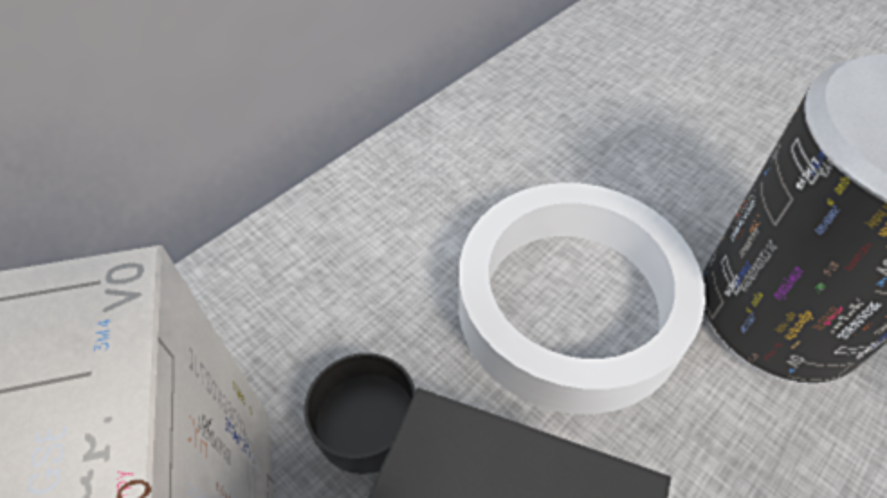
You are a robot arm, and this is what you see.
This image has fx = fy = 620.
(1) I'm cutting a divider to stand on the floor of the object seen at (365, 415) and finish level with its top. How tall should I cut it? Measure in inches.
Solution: approximately 0.6 in
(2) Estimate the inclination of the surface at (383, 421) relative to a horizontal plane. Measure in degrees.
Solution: approximately 0°
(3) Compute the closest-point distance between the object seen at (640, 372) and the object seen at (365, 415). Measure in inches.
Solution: approximately 1.2 in
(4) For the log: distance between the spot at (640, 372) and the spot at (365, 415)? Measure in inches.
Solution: approximately 4.1 in
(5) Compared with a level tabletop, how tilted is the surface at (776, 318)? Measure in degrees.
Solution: approximately 90°
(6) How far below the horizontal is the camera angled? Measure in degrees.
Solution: approximately 54°
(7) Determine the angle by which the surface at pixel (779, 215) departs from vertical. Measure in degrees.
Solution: approximately 0°
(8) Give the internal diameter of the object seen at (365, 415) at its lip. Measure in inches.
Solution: approximately 1.4 in
